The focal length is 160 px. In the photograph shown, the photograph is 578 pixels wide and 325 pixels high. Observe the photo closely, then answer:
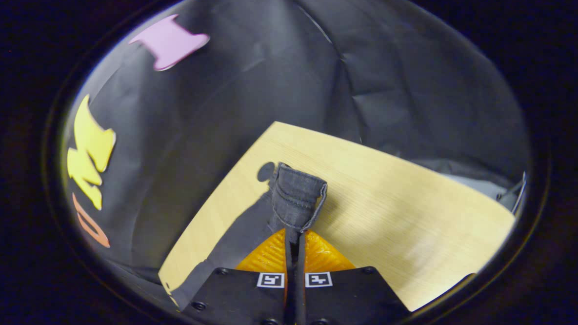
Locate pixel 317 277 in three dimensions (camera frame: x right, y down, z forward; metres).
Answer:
(0.014, 0.067, 0.058)

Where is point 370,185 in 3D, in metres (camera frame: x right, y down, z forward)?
(0.109, 0.034, 0.187)

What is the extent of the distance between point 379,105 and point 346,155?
57.6 centimetres

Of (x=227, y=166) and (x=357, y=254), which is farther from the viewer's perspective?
(x=227, y=166)

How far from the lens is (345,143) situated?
0.265m

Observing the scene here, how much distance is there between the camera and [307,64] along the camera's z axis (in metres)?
0.440

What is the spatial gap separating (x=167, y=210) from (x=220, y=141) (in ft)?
1.076

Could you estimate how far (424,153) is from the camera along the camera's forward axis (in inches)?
24.99

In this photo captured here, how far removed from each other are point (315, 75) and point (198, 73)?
389 mm

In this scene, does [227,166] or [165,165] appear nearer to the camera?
[165,165]

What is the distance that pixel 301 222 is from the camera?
0.129 meters

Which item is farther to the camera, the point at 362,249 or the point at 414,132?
the point at 414,132

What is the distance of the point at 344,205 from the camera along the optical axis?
191 millimetres

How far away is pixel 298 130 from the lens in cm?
38.5

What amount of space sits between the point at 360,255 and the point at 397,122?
29.85 inches

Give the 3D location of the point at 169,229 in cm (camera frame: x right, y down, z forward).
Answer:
(-45.2, 27.9, 40.2)

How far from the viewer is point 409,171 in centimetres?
16.0

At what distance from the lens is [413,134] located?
612 millimetres

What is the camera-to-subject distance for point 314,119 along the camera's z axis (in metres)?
0.555

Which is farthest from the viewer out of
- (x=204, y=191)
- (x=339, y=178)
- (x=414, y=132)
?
(x=414, y=132)

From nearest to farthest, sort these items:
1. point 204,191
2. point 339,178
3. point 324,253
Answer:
1. point 324,253
2. point 339,178
3. point 204,191

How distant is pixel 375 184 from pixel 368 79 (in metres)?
0.610

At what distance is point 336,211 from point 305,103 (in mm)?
448
